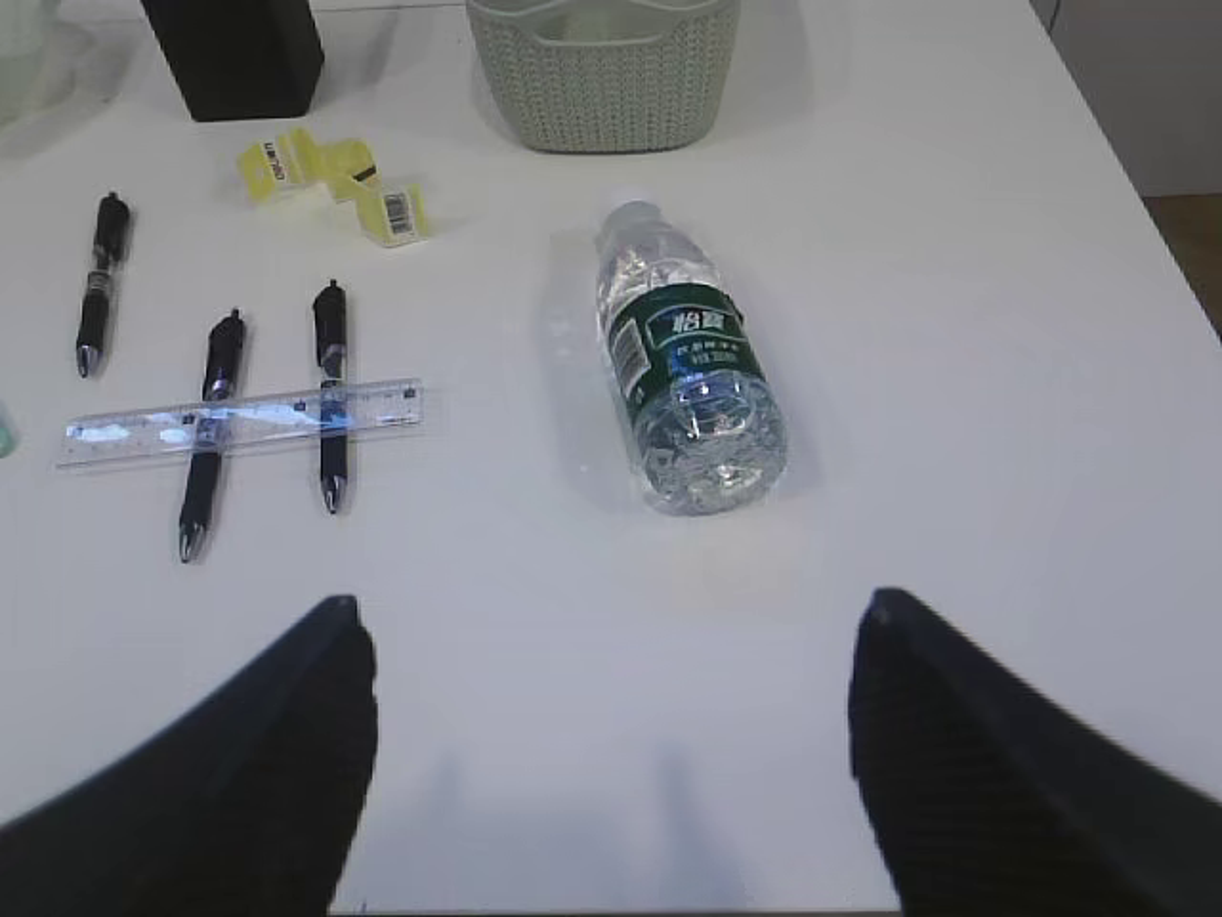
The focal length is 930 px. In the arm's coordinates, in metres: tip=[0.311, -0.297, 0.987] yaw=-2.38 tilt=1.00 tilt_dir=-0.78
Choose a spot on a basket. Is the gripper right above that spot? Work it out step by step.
Basket: pixel (587, 75)
Going straight down, the gripper lands at: (630, 871)
Gap right in the picture ≈ -0.012 m
Gap up in the picture ≈ 0.384 m
Picture right, in the arm's axes = (cos(yaw), sin(yaw)) = (cos(-2.38), sin(-2.38)) = (-0.724, -0.690)
Picture up, in the arm's axes = (-sin(yaw), cos(yaw)) = (0.690, -0.724)
Move = gap right · picture right + gap up · picture up = -0.012 · (-0.724, -0.690) + 0.384 · (0.690, -0.724) = (0.274, -0.270) m
Target = tip + move = (0.311, -0.297) + (0.274, -0.270) = (0.585, -0.567) m
Distance to move = √(0.274² + (-0.270)²) = 0.385 m
Lined up (within 0.02 m)? 0.385 ≥ 0.02, so no
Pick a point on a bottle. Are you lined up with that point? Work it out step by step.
Bottle: pixel (707, 421)
Going straight down, the gripper lands at: (630, 871)
Gap right in the picture ≈ 0.035 m
Gap up in the picture ≈ 0.149 m
Picture right, in the arm's axes = (cos(yaw), sin(yaw)) = (cos(-2.38), sin(-2.38)) = (-0.724, -0.690)
Picture up, in the arm's axes = (-sin(yaw), cos(yaw)) = (0.690, -0.724)
Move = gap right · picture right + gap up · picture up = 0.035 · (-0.724, -0.690) + 0.149 · (0.690, -0.724) = (0.077, -0.132) m
Target = tip + move = (0.311, -0.297) + (0.077, -0.132) = (0.388, -0.429) m
Distance to move = √(0.077² + (-0.132)²) = 0.153 m
Lined up (within 0.02 m)? 0.153 ≥ 0.02, so no
